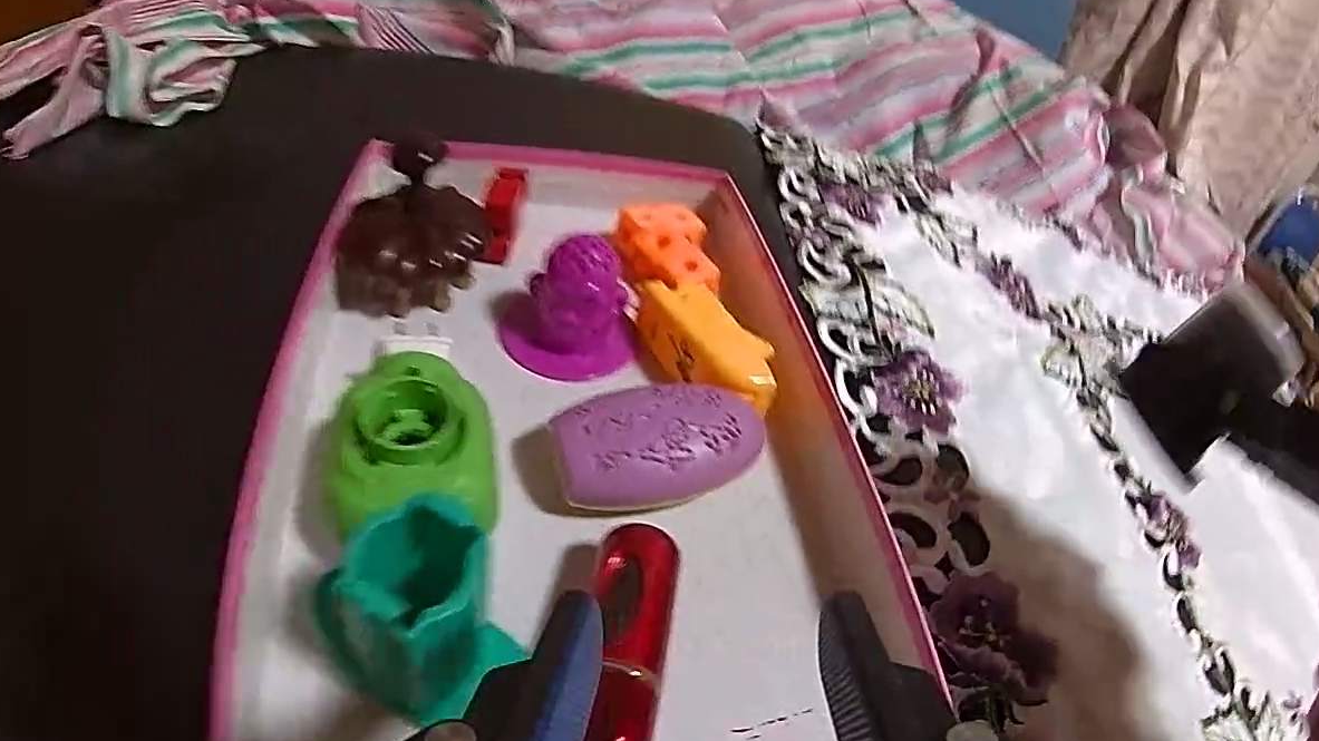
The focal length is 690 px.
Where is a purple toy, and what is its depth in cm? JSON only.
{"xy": [565, 330], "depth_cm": 25.1}
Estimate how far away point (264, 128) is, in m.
0.326
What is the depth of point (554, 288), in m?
0.243
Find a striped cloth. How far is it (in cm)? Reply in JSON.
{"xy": [844, 54], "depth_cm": 71.8}
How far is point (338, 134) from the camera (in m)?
0.341
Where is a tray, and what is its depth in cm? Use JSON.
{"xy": [745, 732], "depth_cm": 18.5}
